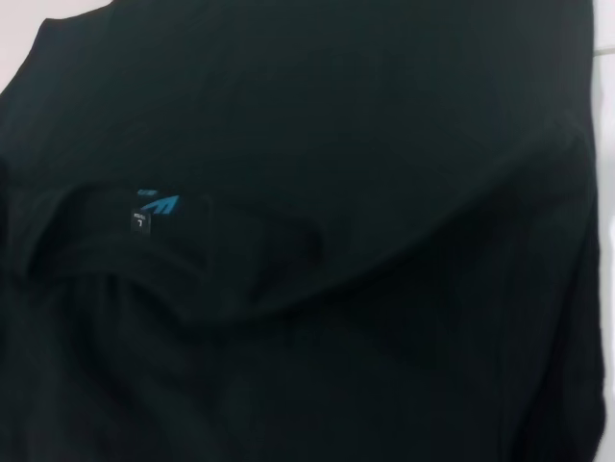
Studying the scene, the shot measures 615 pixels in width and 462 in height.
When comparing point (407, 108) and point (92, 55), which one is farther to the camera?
point (92, 55)

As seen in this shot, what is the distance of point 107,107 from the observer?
48.1 cm

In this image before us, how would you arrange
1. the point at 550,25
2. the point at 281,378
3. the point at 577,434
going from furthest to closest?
the point at 550,25, the point at 281,378, the point at 577,434

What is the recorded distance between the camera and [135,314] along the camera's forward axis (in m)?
0.335

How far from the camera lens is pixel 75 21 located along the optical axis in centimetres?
60.9

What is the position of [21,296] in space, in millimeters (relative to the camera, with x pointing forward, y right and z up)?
(387, -192, -42)

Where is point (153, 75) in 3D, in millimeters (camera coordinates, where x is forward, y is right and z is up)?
(478, -130, 128)

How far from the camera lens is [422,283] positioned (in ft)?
0.878

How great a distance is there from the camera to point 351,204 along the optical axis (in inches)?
12.24

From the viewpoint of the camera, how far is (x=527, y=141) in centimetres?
28.5

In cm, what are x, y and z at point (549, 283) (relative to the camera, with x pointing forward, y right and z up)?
(24.3, 9.8, -2.1)

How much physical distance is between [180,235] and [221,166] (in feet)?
0.178

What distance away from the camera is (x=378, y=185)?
311mm

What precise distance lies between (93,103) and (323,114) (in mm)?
234

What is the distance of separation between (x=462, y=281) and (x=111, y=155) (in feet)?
0.954

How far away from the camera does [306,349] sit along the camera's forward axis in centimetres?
27.4

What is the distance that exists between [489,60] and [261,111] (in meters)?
0.148

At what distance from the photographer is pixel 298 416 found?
0.842 ft

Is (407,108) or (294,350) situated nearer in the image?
(294,350)

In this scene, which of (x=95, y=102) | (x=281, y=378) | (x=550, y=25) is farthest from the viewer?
(x=95, y=102)

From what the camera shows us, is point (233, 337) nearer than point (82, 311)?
Yes

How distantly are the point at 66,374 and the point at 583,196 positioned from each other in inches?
11.22

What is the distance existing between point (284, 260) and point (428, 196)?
82 millimetres
